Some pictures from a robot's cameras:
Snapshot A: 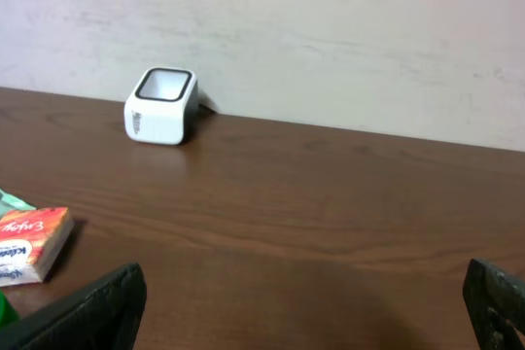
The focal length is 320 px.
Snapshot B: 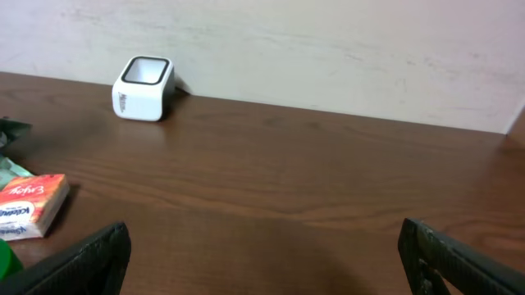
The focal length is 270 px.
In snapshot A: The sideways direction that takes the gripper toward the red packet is left.
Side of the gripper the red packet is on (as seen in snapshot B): left
